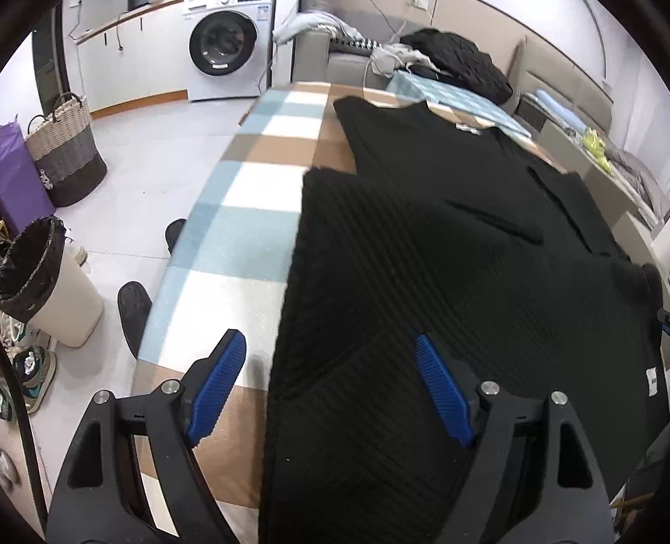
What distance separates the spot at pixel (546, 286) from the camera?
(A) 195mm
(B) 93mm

A

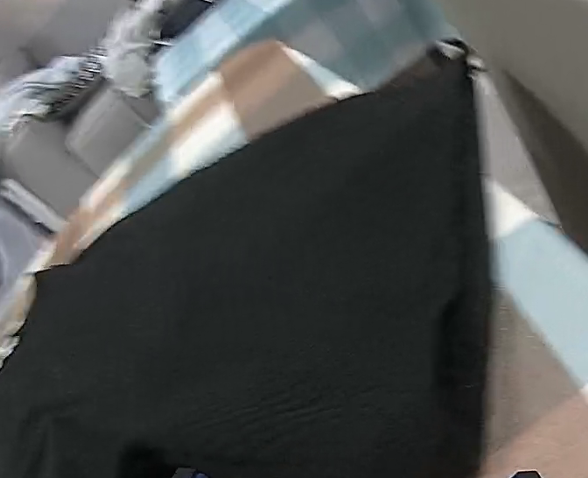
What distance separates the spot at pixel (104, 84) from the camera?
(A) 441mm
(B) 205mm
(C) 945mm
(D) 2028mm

D

